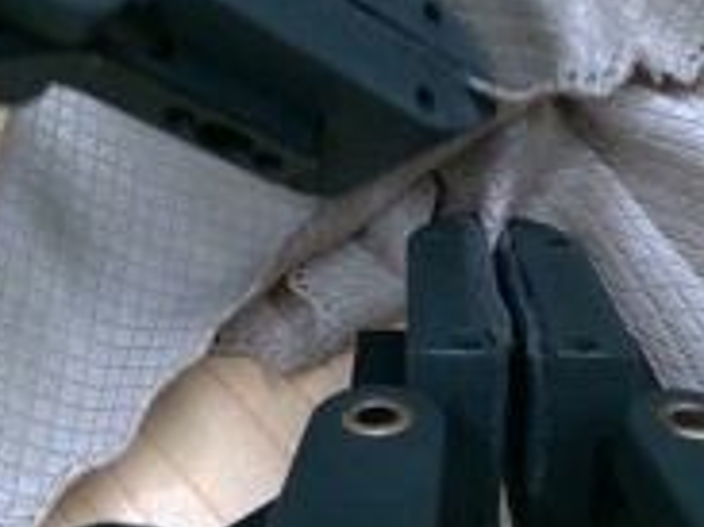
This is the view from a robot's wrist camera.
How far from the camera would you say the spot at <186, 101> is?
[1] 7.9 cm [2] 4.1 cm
[1]
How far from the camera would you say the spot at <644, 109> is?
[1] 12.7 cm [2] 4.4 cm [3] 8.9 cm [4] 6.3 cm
[3]
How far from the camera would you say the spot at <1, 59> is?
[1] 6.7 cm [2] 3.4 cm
[1]
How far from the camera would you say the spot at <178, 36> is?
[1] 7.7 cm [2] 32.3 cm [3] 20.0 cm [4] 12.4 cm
[1]
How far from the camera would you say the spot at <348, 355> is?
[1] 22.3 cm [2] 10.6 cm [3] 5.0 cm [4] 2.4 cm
[2]
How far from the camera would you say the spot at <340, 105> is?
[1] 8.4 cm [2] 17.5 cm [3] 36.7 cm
[1]
